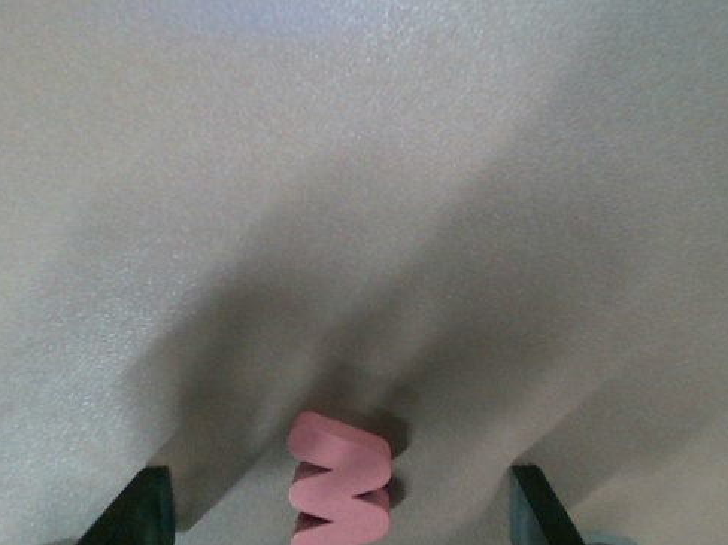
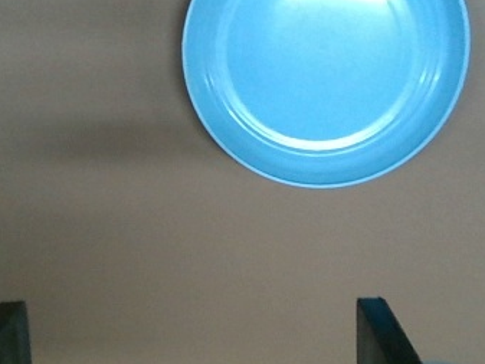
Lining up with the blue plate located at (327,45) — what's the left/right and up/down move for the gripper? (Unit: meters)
0.083 m to the right, then 0.074 m up.
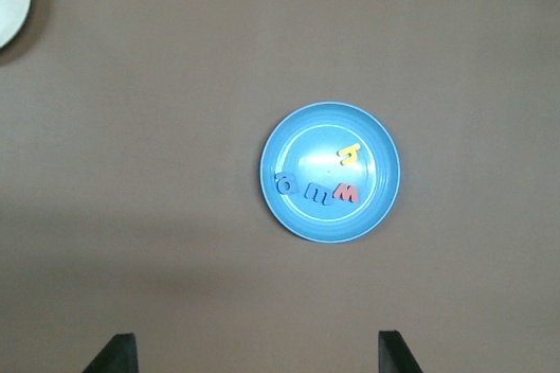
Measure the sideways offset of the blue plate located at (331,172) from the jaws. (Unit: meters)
0.081 m to the right.
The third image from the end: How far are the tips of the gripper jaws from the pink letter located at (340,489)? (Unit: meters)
About 0.030 m.
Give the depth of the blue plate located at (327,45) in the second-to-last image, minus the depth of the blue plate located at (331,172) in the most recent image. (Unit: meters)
-0.190 m.
